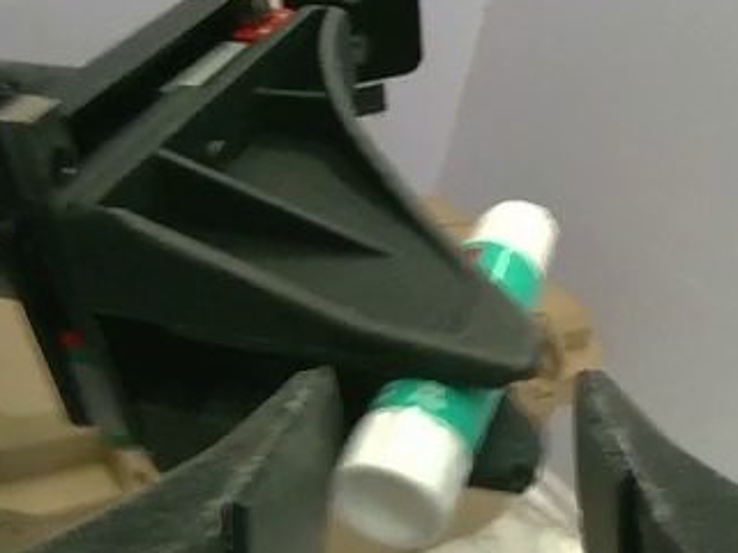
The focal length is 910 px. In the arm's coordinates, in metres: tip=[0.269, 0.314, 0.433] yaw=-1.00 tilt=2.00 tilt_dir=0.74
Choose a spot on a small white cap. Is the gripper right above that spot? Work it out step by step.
Small white cap: at (407, 466)
Going straight down, the gripper lands at: (463, 394)
Gap right in the picture ≈ -0.006 m
Gap up in the picture ≈ -0.015 m
Picture right, in the arm's axes = (cos(yaw), sin(yaw)) = (cos(-1.00), sin(-1.00)) = (0.540, -0.841)
Picture up, in the arm's axes = (-sin(yaw), cos(yaw)) = (0.841, 0.540)
Move = gap right × picture right + gap up × picture up = -0.006 × (0.540, -0.841) + (-0.015) × (0.841, 0.540) = (-0.016, -0.003) m
Goal = tip + move = (0.269, 0.314) + (-0.016, -0.003) = (0.253, 0.311) m
Distance to move = √((-0.016)² + (-0.003)²) = 0.016 m
Lined up (within 0.02 m)? 0.016 < 0.02, so yes
